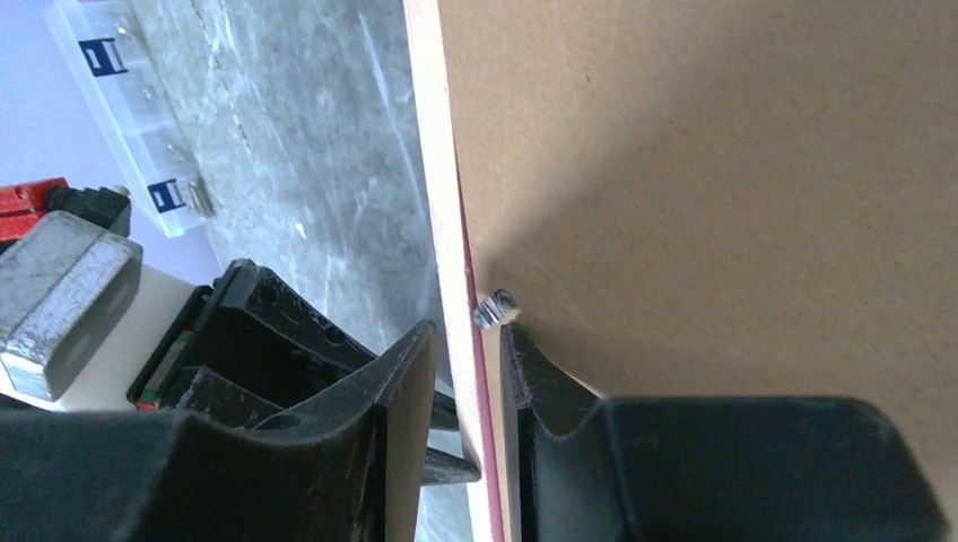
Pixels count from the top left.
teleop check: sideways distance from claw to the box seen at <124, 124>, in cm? left by 30.5 cm
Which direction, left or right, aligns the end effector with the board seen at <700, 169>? right
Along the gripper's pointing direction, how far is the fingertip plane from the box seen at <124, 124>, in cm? roughly 27.7 cm
